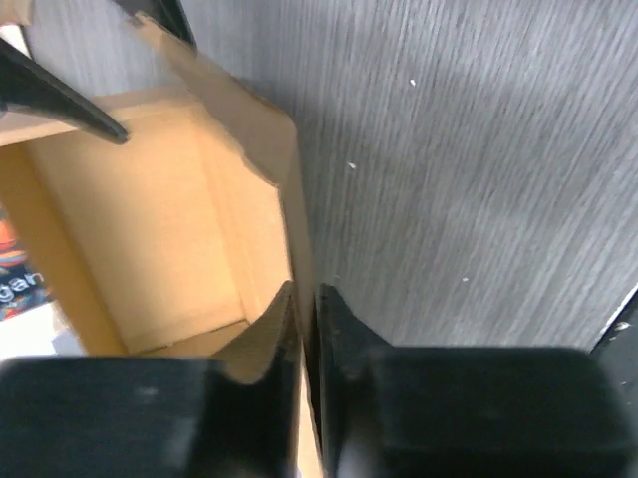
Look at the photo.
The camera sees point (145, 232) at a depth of 25 cm.
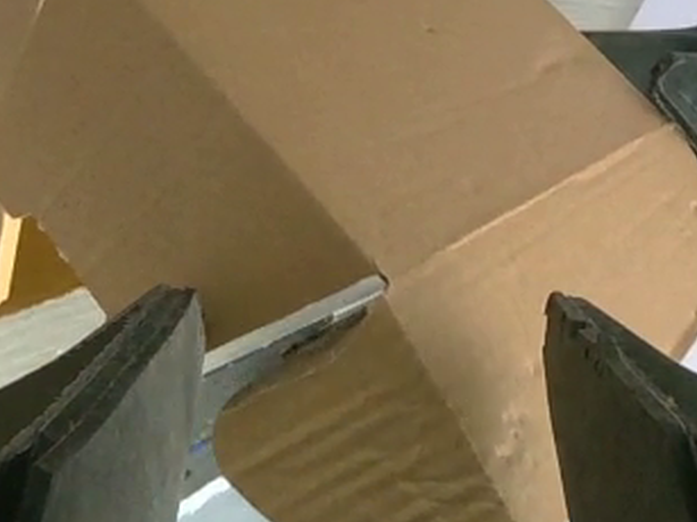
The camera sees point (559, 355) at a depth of 12 cm.
